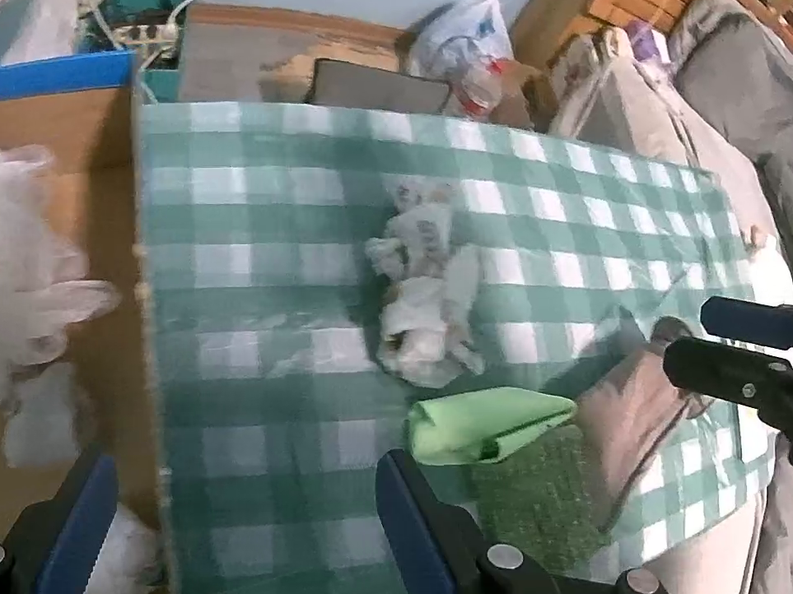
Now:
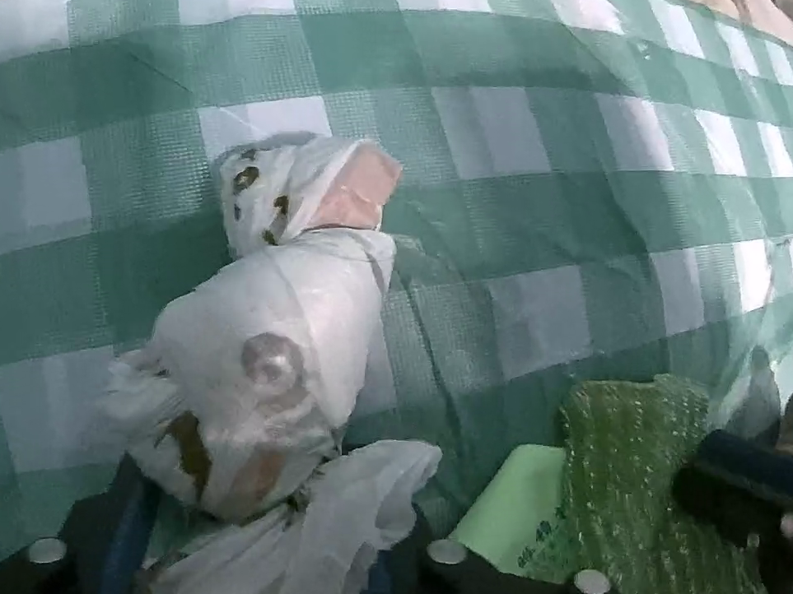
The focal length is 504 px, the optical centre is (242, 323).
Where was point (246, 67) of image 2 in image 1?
[396, 160]
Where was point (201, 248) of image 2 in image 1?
[382, 218]
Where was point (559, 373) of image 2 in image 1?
[511, 288]
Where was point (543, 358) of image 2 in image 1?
[503, 280]
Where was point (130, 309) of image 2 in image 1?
[357, 233]
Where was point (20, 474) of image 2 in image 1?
[306, 287]
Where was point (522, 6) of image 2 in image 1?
[499, 149]
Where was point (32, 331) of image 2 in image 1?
[318, 234]
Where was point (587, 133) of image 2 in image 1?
[523, 202]
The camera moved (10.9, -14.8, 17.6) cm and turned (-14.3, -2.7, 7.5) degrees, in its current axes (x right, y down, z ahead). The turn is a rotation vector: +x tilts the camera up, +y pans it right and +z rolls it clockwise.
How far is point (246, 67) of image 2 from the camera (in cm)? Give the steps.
Match in image 1: (396, 160)
Lens distortion: too large to triangulate
Estimated depth ~ 13.0 cm
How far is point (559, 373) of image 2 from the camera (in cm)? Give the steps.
Match in image 1: (511, 288)
Lens distortion: too large to triangulate
Estimated depth ~ 13.0 cm
